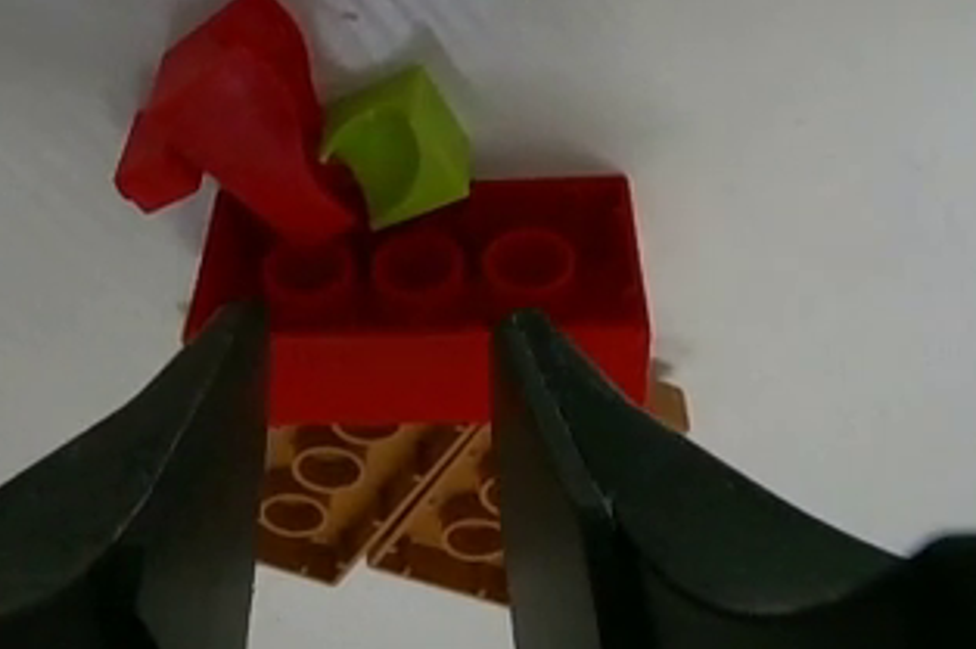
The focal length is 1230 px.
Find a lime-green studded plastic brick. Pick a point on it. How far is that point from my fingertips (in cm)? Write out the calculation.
Where the fingertips would meet: pixel (375, 326), depth ≈ 14.9 cm
Lime-green studded plastic brick: pixel (393, 131), depth ≈ 17.1 cm
Forward = object depth - fingertip depth = 17.1 - 14.9 = 2.2 cm
Right of the fingertips ≈ 0.2 cm
Down from the fingertips ≈ -2.4 cm
Distance = √(forward² + right² + down²) = √(2.2² + 0.2² + (-2.4)²) = 3.3 cm
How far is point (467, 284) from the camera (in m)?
0.174
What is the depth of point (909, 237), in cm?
19.0
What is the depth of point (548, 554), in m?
0.102
